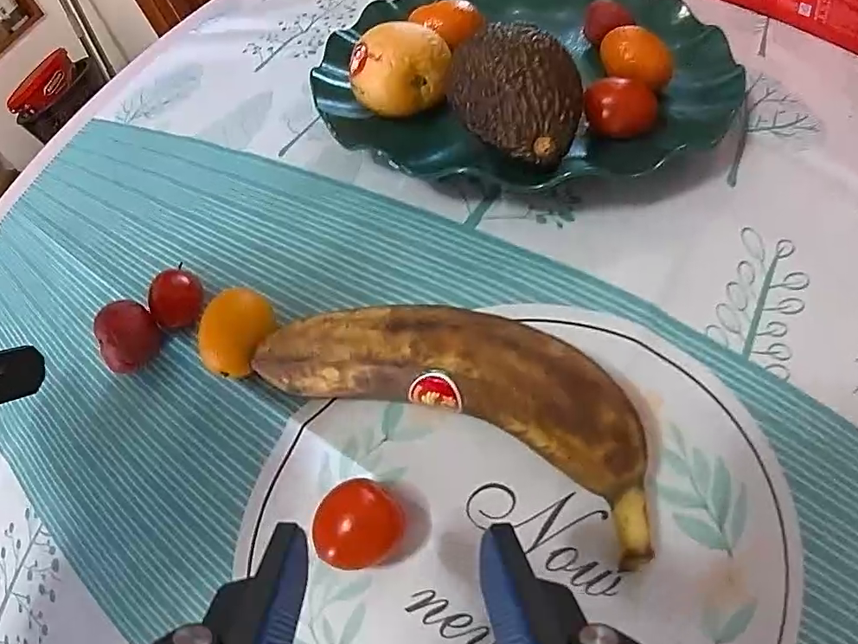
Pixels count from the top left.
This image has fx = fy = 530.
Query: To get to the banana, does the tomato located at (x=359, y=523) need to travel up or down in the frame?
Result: up
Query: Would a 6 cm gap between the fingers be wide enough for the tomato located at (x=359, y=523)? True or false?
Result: true
